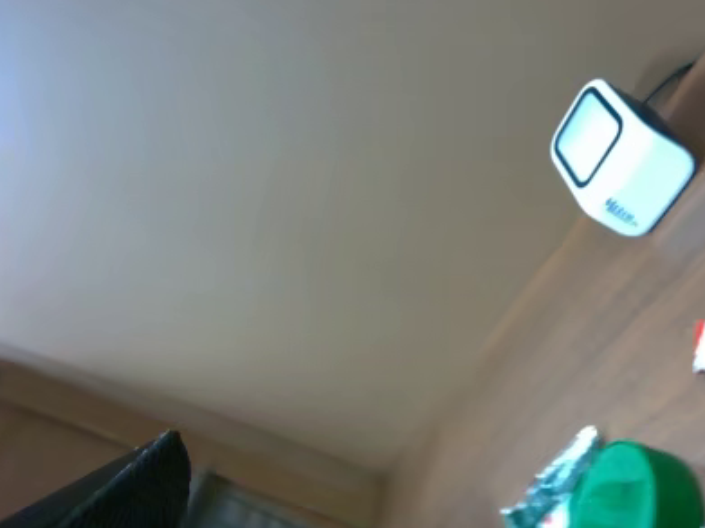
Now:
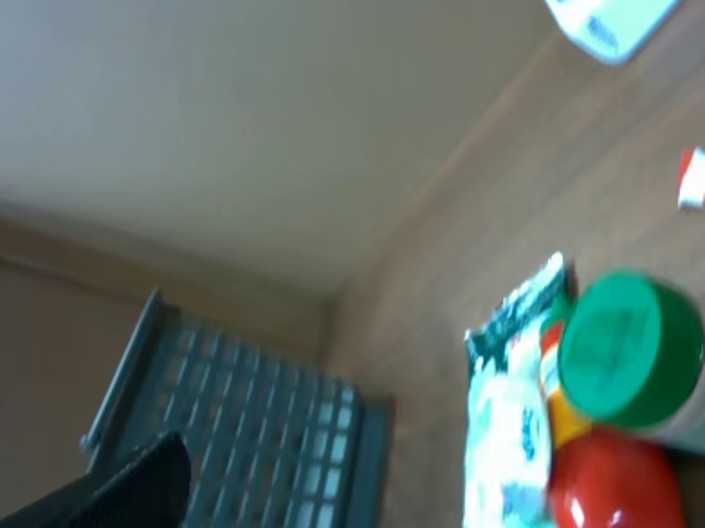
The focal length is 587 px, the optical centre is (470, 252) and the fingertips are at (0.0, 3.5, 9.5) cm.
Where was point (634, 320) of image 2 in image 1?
[632, 493]
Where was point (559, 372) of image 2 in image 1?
out of view
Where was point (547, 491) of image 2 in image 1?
out of view
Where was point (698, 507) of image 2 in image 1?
out of view
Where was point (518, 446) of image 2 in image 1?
out of view
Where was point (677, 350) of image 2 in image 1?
[674, 526]
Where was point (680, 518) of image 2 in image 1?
out of view
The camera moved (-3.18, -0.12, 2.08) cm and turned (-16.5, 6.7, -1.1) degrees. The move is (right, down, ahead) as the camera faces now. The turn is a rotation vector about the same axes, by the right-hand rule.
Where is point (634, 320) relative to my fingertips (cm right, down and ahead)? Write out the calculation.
Same point in image 1: (632, 493)
Lens distortion: small
Corrected for the turn = (632, 493) rotated by (16.5, -6.7, 1.1) degrees = (548, 311)
Parallax in x = 548 - 634 = -86 px
Pixels from centre = 548 - 470 = 78 px
Depth = (focal length * move right - pixels from centre * move ahead) / parallax = (587 * (-3.18) - 78 * 2.08) / (-86) = (-1866.66 - 162.24) / (-86) = -2028.9 / (-86) = 23.6 cm
Right of the camera = (x - centre x) * depth / focal length = (634 - 470) * 23.6 / 587 = 6.6 cm
Down from the camera = (y - centre y) * depth / focal length = (320 - 252) * 23.6 / 587 = 2.7 cm
Offset = (right, down, depth) - fingertips = (6.6, 2.7, 23.6) - (0.0, 3.5, 9.5) = (6.6, -0.8, 14.1) cm
Is that point where the fingertips would close? no
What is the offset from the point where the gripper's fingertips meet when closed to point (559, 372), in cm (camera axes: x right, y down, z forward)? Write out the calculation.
Same point in image 1: out of view, so can't triangulate
Depth: about 27.0 cm
Right of the camera = (x - centre x) * depth / focal length = (559 - 470) * 27.0 / 587 = 4.1 cm
Down from the camera = (y - centre y) * depth / focal length = (372 - 252) * 27.0 / 587 = 5.5 cm
Offset = (right, down, depth) - fingertips = (4.1, 5.5, 27.0) - (0.0, 3.5, 9.5) = (4.1, 2.0, 17.5) cm
Is that point where the fingertips would close? no
